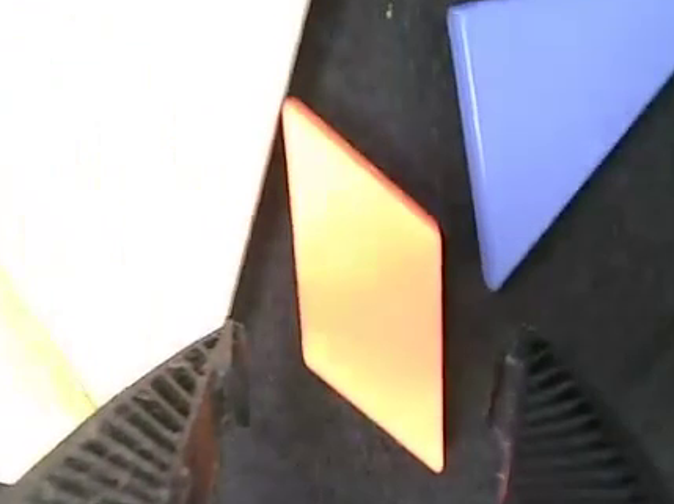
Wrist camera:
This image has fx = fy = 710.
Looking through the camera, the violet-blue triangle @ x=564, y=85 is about 117mm away.
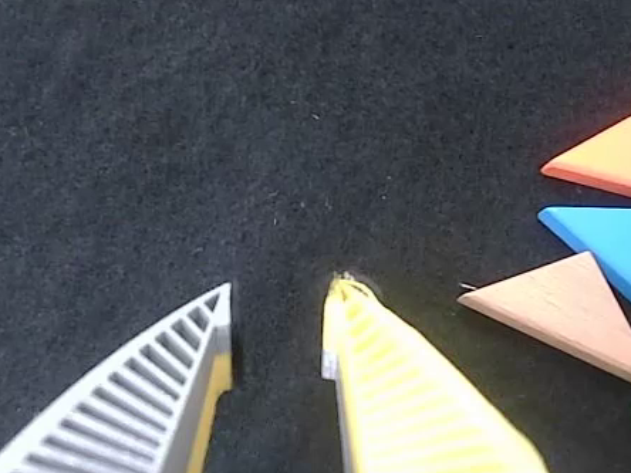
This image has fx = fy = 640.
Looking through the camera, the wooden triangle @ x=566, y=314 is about 155mm away.
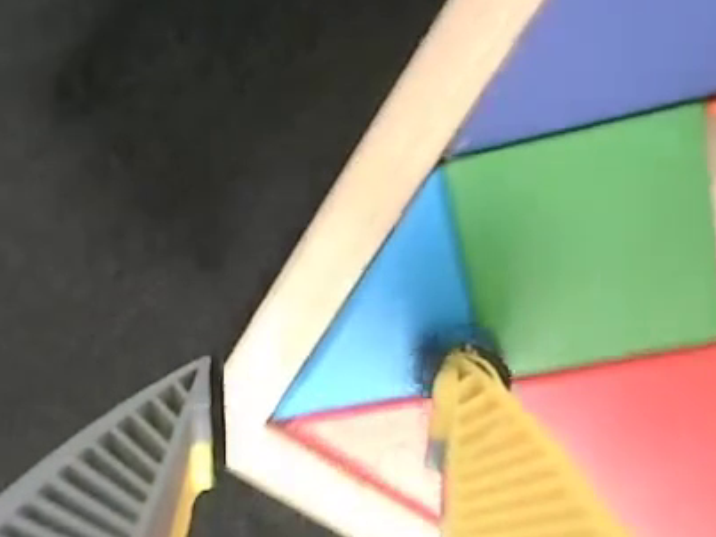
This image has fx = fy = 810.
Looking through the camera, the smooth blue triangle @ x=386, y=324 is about 126mm away.
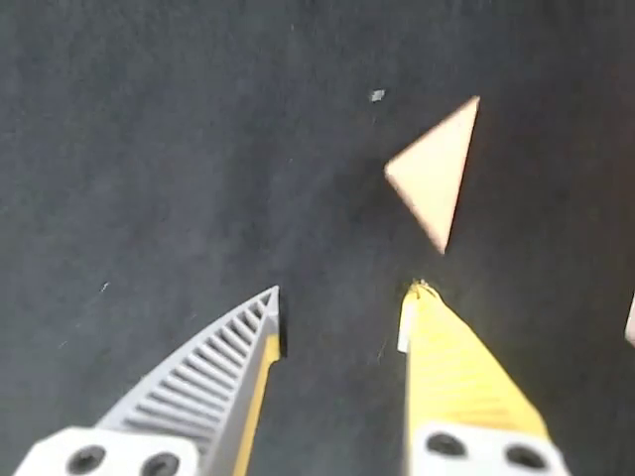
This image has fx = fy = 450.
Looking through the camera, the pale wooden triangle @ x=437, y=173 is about 148mm away.
